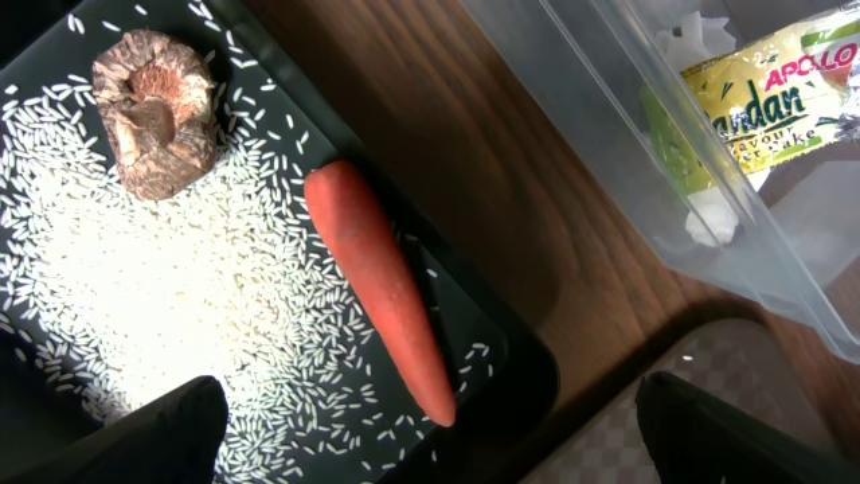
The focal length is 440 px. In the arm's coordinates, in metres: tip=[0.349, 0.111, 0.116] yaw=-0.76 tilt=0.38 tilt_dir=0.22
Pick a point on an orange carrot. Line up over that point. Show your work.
Orange carrot: at (347, 215)
Where the gripper would land: (382, 287)
Gap right in the picture ~ -0.014 m
Gap up in the picture ~ 0.032 m
Picture right, in the arm's axes = (cos(yaw), sin(yaw)) = (cos(-0.76), sin(-0.76)) = (0.725, -0.689)
Picture up, in the arm's axes = (-sin(yaw), cos(yaw)) = (0.689, 0.725)
Move = gap right * picture right + gap up * picture up = -0.014 * (0.725, -0.689) + 0.032 * (0.689, 0.725) = (0.012, 0.033) m
Goal = tip + move = (0.349, 0.111) + (0.012, 0.033) = (0.361, 0.144) m
Length of the move = sqrt(0.012**2 + 0.033**2) = 0.035 m
Lined up already (within 0.02 m)? 0.035 >= 0.02, so no
